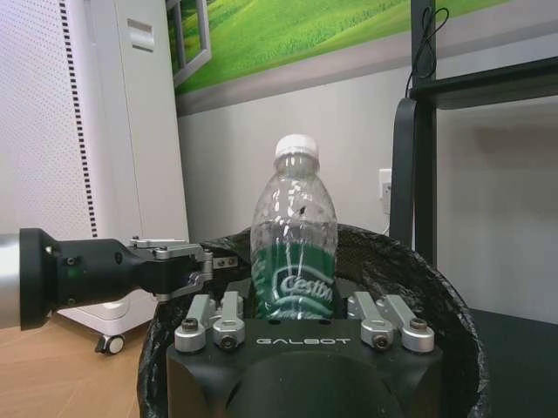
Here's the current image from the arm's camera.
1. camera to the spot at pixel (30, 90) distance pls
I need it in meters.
about 0.958 m
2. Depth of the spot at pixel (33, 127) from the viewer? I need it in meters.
about 0.988 m
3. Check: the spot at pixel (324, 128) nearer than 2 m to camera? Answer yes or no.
yes
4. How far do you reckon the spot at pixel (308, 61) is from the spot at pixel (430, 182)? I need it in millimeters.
about 525 mm
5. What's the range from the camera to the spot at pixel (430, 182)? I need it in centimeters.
about 74.5 cm
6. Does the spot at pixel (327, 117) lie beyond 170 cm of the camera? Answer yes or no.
no
